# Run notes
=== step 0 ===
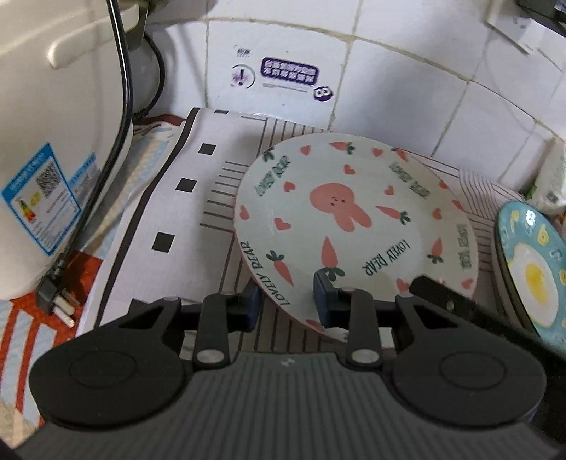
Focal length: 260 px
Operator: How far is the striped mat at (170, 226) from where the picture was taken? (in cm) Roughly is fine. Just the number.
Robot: 19
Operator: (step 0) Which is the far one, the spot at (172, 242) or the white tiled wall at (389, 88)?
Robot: white tiled wall at (389, 88)
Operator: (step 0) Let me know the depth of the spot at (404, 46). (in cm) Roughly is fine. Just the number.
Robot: 22
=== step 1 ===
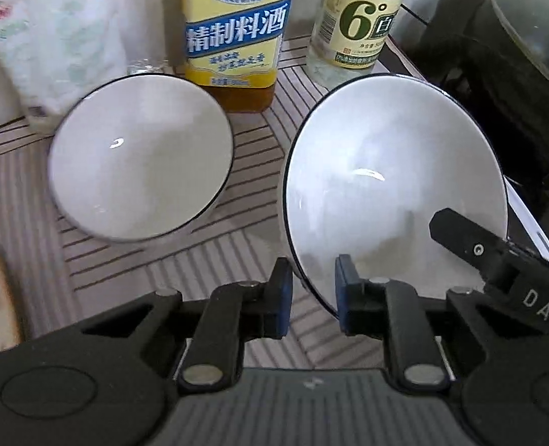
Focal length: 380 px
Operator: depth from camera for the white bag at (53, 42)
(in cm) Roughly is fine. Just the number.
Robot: 20
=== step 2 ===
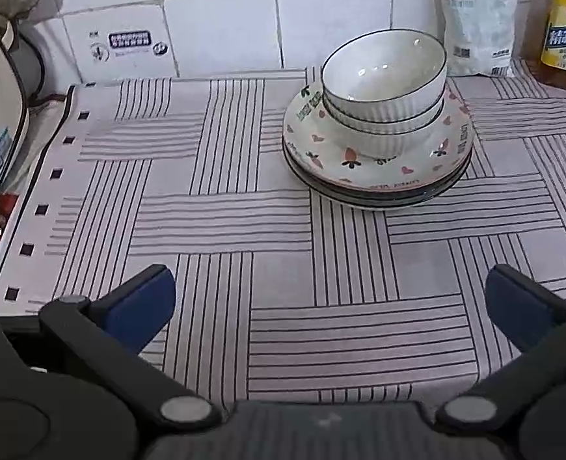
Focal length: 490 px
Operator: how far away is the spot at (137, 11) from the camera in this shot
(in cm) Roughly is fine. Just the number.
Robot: 58
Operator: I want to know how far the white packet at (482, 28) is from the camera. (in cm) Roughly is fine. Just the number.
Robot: 54
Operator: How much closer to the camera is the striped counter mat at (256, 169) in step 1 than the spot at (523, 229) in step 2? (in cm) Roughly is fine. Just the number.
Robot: 16
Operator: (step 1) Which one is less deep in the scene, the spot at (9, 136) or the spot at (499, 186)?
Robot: spot at (499, 186)
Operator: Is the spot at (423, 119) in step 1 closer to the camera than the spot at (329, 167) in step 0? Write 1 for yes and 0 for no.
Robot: 1
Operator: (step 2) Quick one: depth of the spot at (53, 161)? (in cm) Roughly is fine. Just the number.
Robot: 57
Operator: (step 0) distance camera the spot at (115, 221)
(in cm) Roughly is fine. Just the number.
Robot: 19
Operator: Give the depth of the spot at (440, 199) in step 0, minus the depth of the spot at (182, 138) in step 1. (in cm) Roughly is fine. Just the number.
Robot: -5
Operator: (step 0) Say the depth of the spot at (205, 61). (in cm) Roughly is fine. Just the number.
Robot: 25
